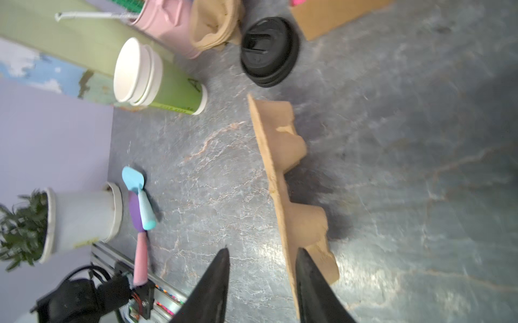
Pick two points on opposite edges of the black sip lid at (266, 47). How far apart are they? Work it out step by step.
True span ≈ 8.6 cm
Endpoints: (251, 26), (287, 76)
Apparent span = sqrt((287 - 251)^2 + (76 - 26)^2) = 62 px
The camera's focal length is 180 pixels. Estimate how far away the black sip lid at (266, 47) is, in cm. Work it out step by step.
Depth = focal length * true span / apparent span = 180 * 8.6 / 62 = 25.0 cm
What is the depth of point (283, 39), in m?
0.237
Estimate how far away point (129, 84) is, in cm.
26.8
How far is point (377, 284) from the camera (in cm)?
18.5
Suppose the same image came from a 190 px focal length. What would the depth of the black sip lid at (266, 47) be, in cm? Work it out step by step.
Depth = focal length * true span / apparent span = 190 * 8.6 / 62 = 26.4 cm
